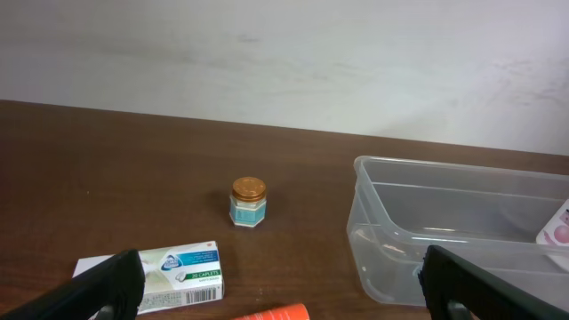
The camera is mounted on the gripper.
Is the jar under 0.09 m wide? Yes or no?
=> Yes.
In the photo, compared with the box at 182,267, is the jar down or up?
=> Up.
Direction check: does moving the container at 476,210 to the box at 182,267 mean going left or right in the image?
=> Left.
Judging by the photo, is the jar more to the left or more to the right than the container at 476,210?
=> Left.
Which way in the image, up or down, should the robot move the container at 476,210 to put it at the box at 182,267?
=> Down.
